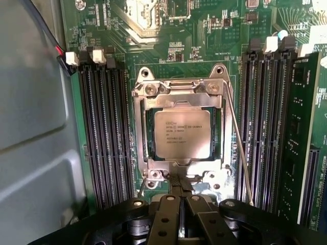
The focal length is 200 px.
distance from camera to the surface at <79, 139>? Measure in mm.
176 mm
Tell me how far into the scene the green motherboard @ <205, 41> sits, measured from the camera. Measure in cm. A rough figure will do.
15 cm
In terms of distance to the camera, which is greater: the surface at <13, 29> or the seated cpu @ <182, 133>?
the seated cpu @ <182, 133>
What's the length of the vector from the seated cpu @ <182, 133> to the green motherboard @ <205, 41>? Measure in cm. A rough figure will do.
7 cm
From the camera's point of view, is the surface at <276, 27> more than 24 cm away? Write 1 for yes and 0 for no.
0
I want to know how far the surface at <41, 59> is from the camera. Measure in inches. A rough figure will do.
5 in
